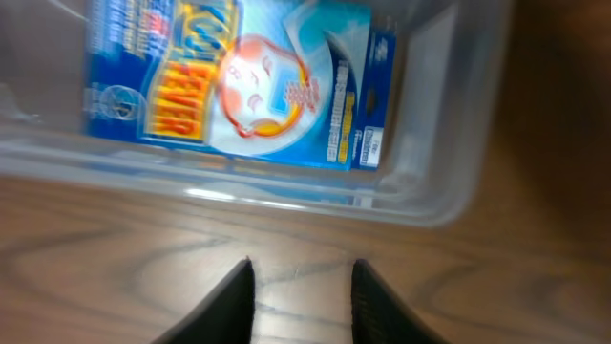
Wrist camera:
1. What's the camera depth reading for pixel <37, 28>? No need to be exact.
roughly 9 in
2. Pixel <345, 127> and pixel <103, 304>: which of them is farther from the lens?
pixel <103, 304>
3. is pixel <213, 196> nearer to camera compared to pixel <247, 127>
no
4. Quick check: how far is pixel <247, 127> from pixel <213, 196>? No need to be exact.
roughly 3 in
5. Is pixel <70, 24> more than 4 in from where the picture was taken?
yes
